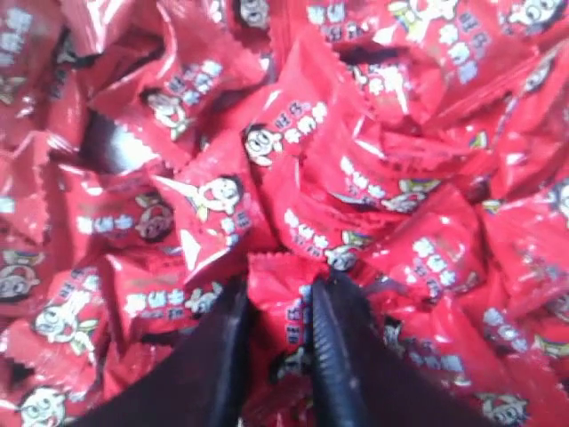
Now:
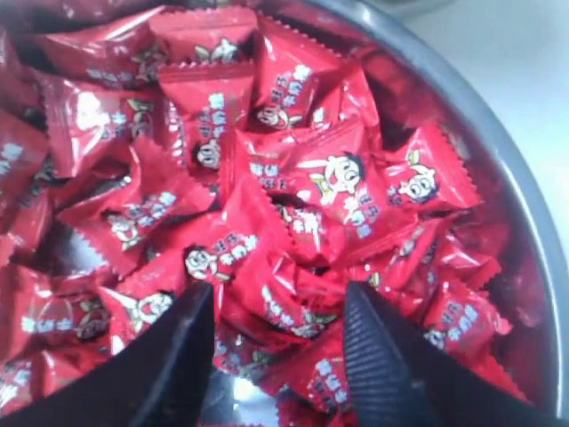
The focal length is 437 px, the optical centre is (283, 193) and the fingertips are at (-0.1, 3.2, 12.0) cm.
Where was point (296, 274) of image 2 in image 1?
[383, 137]
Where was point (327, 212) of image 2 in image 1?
[416, 52]
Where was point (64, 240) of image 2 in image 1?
[106, 138]
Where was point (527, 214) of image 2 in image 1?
out of view
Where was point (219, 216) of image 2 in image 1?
[277, 86]
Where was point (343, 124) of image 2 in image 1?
out of view
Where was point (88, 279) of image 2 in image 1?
[140, 173]
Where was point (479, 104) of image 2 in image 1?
out of view
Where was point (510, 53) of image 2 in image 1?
out of view
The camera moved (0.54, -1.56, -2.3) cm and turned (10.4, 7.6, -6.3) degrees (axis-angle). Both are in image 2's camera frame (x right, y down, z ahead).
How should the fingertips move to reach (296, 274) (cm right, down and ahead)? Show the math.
In image 1: (383, 137)
Lens distortion: small
Corrected for the turn = (383, 137) rotated by (-10.4, -7.6, 6.3) degrees = (324, 225)
Shift in y = 225 - 274 = -49 px
Pixels from centre = 225 - 193 = 32 px
Depth = (focal length · move down - pixels from centre · move ahead) / shift = (437 · (-1.56) - 32 · (-2.3)) / (-49) = (-681.72 - (-73.6)) / (-49) = -608.12 / (-49) = 12.4 cm
Right of the camera = (x - centre x) · depth / focal length = (296 - 283) · 12.4 / 437 = 0.4 cm
Down from the camera = (y - centre y) · depth / focal length = (274 - 193) · 12.4 / 437 = 2.3 cm
From the fingertips = (right, down, depth) - fingertips = (0.4, 2.3, 12.4) - (-0.1, 3.2, 12.0) = (0.5, -0.9, 0.4) cm
Would closing now pinch that exact spot? maybe
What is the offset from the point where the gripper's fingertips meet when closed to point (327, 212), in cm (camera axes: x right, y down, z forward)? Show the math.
In image 1: (416, 52)
Lens distortion: small
Corrected for the turn = (416, 52) rotated by (-10.4, -7.6, 6.3) degrees = (360, 150)
Shift in y = 150 - 212 = -62 px
Pixels from centre = 150 - 193 = -43 px
Depth = (focal length · move down - pixels from centre · move ahead) / shift = (437 · (-1.56) - (-43) · (-2.3)) / (-62) = (-681.72 - 98.9) / (-62) = -780.62 / (-62) = 12.6 cm
Right of the camera = (x - centre x) · depth / focal length = (327 - 283) · 12.6 / 437 = 1.3 cm
Down from the camera = (y - centre y) · depth / focal length = (212 - 193) · 12.6 / 437 = 0.5 cm
From the fingertips = (right, down, depth) - fingertips = (1.3, 0.5, 12.6) - (-0.1, 3.2, 12.0) = (1.4, -2.7, 0.6) cm
Would closing now pinch that exact spot? no
